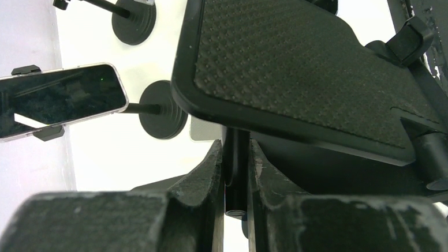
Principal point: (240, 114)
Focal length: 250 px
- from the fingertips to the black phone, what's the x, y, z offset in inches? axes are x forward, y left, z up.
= (6.4, 8.7, 1.6)
